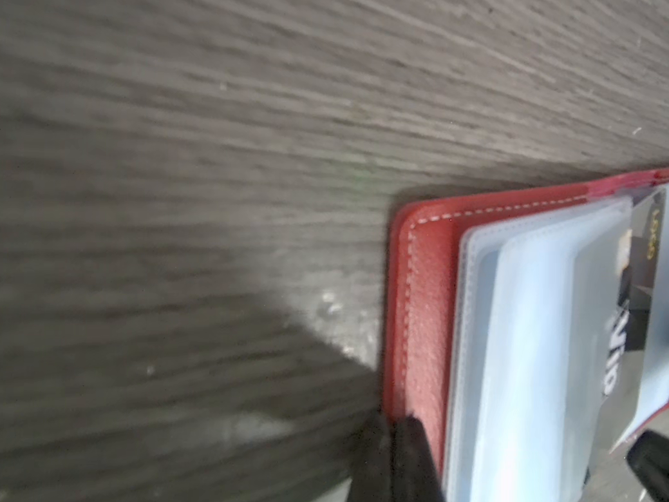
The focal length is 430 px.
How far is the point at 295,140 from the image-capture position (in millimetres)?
68

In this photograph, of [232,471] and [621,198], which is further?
[621,198]

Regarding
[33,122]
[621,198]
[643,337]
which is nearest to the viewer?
[33,122]

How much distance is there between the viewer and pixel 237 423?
7.8 cm

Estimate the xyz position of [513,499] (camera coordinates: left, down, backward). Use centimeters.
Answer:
(-4.4, 5.6, -10.7)

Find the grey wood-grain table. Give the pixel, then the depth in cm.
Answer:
[91,165], 5.6 cm

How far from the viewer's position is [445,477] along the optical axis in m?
0.099

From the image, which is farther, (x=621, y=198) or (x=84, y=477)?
(x=621, y=198)

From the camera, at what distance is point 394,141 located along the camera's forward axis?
7.6 cm

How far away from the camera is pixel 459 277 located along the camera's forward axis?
8.5 cm

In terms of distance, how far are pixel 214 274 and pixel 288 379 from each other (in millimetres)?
24

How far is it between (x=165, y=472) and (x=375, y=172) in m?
0.057

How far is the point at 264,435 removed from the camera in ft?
0.270

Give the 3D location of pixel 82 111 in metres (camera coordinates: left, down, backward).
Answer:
(0.030, -0.016, -0.054)

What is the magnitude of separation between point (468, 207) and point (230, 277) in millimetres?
46

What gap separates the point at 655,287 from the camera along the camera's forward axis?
4.84 inches

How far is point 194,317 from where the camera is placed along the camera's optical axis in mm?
69

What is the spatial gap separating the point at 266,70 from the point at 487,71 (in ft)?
0.150
